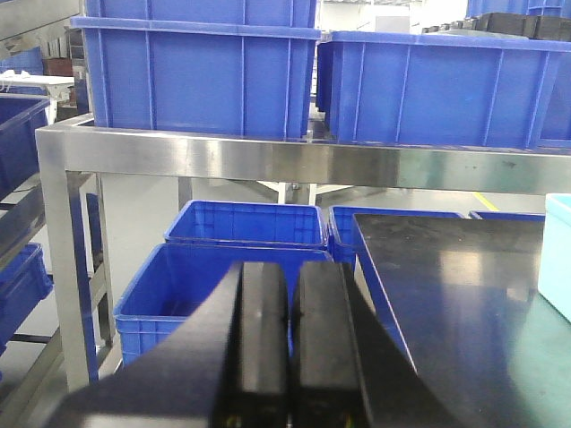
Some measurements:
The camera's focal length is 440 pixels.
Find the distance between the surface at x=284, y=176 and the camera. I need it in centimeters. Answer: Roughly 63.3 centimeters from the viewpoint.
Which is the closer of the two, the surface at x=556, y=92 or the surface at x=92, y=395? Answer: It's the surface at x=92, y=395.
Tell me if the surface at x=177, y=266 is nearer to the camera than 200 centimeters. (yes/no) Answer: yes
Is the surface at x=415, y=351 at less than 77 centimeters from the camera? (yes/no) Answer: yes
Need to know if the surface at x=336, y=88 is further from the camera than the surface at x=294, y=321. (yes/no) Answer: yes
